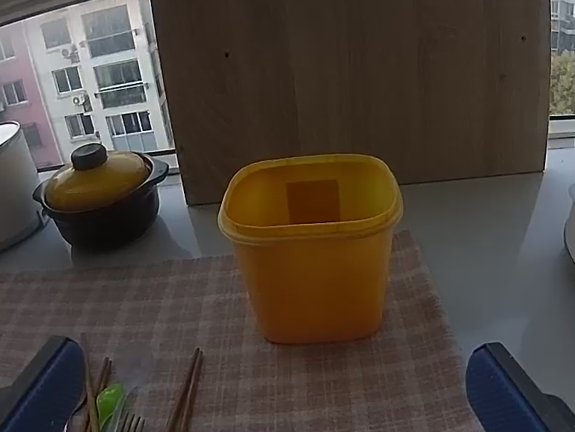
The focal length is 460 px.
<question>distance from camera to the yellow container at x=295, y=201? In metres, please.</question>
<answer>Estimated at 0.449 metres.</answer>
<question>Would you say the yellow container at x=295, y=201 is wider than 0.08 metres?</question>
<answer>Yes.</answer>
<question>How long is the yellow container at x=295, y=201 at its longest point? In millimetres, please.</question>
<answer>It's 173 millimetres long.</answer>
